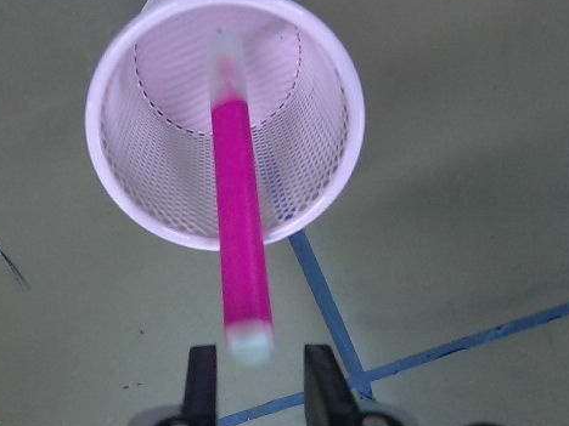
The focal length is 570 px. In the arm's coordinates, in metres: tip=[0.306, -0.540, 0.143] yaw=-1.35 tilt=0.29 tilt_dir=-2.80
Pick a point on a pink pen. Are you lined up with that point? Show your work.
Pink pen: at (242, 250)
Going straight down, the gripper lands at: (258, 367)
Offset right in the image ≈ -0.004 m
Offset up in the image ≈ 0.025 m
Image right, in the arm's axes = (cos(yaw), sin(yaw)) = (cos(-1.35), sin(-1.35)) = (0.219, -0.976)
Image up, in the arm's axes = (-sin(yaw), cos(yaw)) = (0.976, 0.219)
Move = offset right × image right + offset up × image up = -0.004 × (0.219, -0.976) + 0.025 × (0.976, 0.219) = (0.024, 0.009) m
New position = tip + move = (0.306, -0.540) + (0.024, 0.009) = (0.330, -0.531) m
Length of the move = √(0.024² + 0.009²) = 0.026 m
Lined up (within 0.02 m)? 0.026 ≥ 0.02, so no
